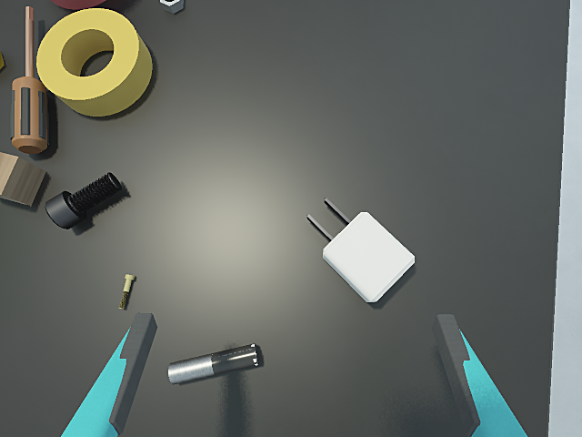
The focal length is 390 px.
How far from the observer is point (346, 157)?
220mm

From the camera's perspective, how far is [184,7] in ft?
0.825

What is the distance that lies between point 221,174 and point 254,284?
66 millimetres

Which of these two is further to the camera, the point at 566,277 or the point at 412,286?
the point at 566,277

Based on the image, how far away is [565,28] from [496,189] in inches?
4.42

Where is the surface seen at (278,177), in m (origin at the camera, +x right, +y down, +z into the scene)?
(-0.007, -0.024, 0.219)

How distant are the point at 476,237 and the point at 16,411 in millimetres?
255

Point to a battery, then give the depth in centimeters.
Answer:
[214,363], 18.8 centimeters

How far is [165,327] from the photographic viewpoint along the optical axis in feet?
0.668

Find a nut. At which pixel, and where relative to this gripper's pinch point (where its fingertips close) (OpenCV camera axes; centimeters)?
(172, 5), offset (-7.7, -17.1, 10.9)

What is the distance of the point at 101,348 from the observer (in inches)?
8.00

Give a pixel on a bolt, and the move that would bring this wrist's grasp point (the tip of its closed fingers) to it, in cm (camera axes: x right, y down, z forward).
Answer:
[125,289], offset (-8.9, 0.2, 7.0)

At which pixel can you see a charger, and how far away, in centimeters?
(365, 254), 18.8 centimeters

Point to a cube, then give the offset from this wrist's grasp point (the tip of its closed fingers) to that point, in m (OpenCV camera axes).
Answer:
(19, 179), offset (-0.151, -0.057, 0.077)

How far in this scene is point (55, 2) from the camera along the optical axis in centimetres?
25.5

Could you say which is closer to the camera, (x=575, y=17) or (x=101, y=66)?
(x=101, y=66)

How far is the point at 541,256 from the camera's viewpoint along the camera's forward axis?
200 mm

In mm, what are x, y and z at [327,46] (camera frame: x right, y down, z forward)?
(23, -106, 237)

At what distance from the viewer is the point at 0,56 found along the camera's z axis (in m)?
0.249

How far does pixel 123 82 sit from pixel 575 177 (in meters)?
0.933

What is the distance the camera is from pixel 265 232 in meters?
0.212

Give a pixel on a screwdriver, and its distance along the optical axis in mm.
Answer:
[29, 102], 223 mm

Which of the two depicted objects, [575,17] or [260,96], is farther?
[575,17]
